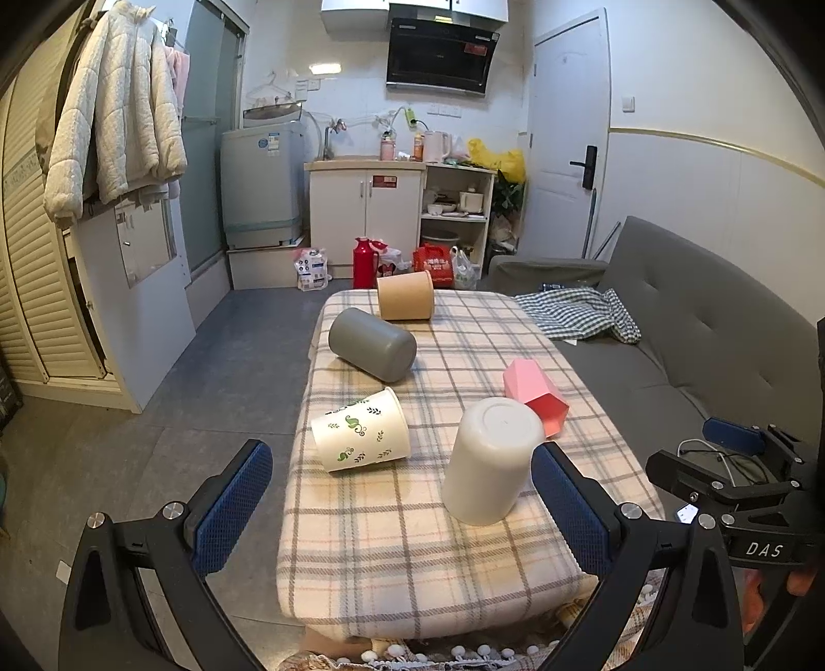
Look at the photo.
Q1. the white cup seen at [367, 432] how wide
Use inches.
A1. 2.2 in

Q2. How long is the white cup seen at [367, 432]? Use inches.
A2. 3.3 in

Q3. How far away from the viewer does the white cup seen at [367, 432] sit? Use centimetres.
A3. 26.9 cm

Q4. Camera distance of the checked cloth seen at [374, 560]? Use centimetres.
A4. 21.9 cm

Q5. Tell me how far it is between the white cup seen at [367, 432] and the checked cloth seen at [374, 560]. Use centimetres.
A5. 11.2 cm

